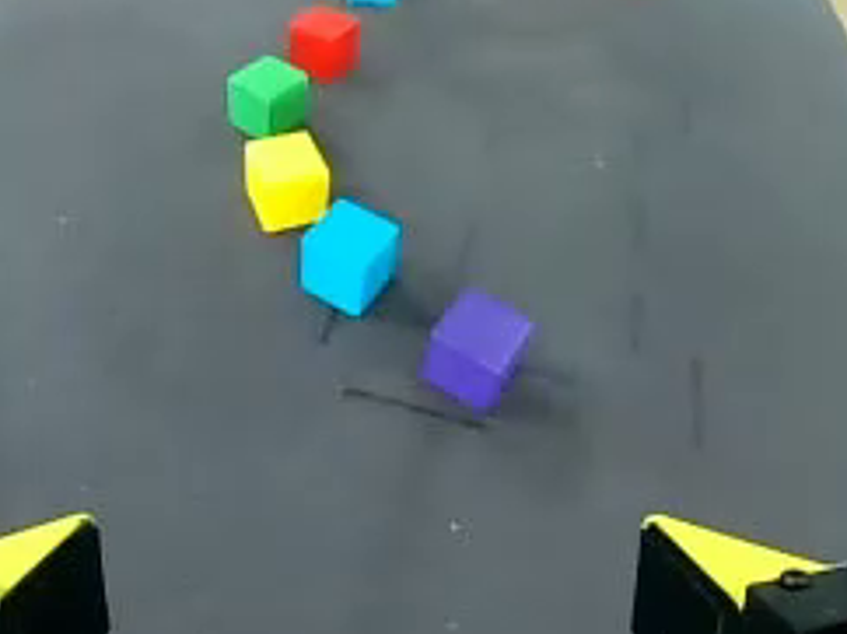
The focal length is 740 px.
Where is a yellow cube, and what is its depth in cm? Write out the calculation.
Position in the image: (285, 173)
Opposite edges: (279, 138), (296, 224)
Size in the image = √((296 - 279)² + (224 - 138)²) = 88 px
Physical size ≈ 3.9 cm
Distance from the camera = focal length × physical size / size in the image = 740 × 3.9 / 88 = 32.8 cm
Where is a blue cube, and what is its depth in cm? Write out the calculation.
Position in the image: (348, 260)
Opposite edges: (325, 303), (370, 212)
Size in the image = √((370 - 325)² + (303 - 212)²) = 102 px
Physical size ≈ 4.2 cm
Distance from the camera = focal length × physical size / size in the image = 740 × 4.2 / 102 = 30.5 cm
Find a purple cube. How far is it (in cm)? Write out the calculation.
Position in the image: (481, 338)
Opposite edges: (450, 393), (499, 304)
Size in the image = √((499 - 450)² + (393 - 304)²) = 102 px
Physical size ≈ 3.8 cm
Distance from the camera = focal length × physical size / size in the image = 740 × 3.8 / 102 = 27.6 cm
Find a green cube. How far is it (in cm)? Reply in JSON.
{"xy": [271, 92], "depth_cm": 36.0}
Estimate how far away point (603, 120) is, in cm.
41.7
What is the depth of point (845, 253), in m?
0.365
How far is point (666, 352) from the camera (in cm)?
31.0
